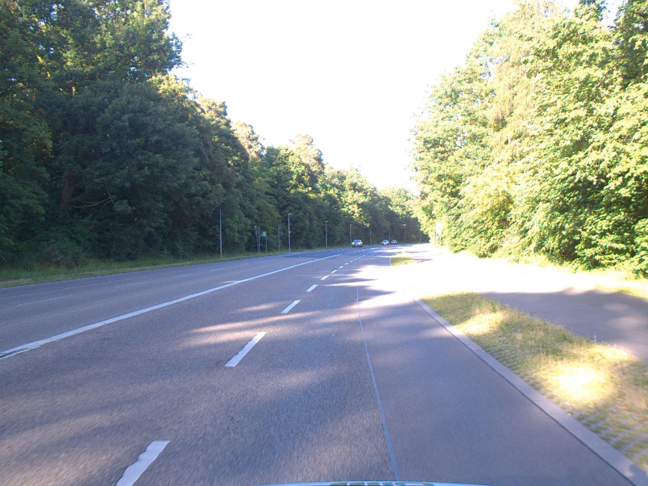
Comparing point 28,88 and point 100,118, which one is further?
point 100,118

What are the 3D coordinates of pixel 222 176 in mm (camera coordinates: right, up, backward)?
(-8692, 5418, -56184)

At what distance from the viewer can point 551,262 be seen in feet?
102

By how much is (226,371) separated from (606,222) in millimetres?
18358

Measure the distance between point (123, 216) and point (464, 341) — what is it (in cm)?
3588

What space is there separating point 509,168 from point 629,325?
3098 centimetres

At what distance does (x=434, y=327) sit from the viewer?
38.9 feet

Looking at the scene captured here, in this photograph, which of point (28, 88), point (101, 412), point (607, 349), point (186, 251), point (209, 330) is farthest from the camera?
point (186, 251)

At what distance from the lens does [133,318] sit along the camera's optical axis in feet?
42.4

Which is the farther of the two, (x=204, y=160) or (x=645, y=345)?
(x=204, y=160)

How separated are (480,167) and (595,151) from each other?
30.8m

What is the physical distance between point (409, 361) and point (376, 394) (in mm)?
1914

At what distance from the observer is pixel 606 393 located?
6554mm

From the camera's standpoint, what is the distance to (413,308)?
1505 centimetres

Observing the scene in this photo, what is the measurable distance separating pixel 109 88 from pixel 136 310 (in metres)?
24.7

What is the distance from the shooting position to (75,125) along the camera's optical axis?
40177 millimetres

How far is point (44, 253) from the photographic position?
34211mm

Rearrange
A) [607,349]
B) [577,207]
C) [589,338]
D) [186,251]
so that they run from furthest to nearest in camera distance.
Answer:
1. [186,251]
2. [577,207]
3. [589,338]
4. [607,349]

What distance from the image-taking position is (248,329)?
1126 centimetres

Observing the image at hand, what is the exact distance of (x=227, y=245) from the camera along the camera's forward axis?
72.6m

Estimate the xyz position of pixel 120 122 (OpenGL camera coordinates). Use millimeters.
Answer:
(-11156, 6328, -36255)

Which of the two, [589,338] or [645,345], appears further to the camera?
[589,338]

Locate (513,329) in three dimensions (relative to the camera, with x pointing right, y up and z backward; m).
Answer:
(3.28, -1.42, -11.23)
